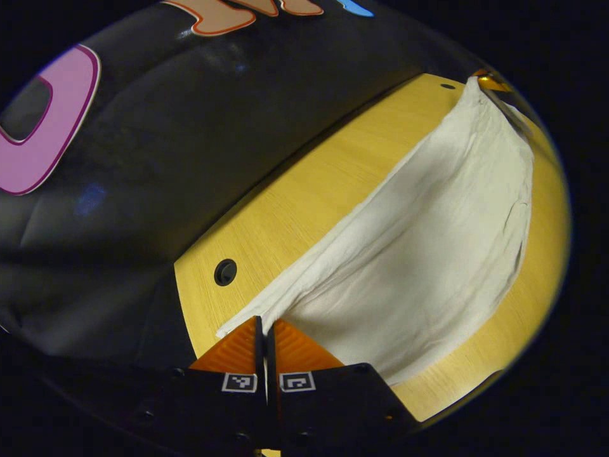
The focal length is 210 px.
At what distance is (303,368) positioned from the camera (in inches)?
2.95

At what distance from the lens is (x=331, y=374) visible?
6.3 cm

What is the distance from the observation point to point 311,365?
0.077m

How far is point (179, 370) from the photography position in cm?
5.2

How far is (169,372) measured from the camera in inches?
1.92

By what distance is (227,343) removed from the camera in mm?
90

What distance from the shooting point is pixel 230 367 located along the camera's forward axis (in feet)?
0.230
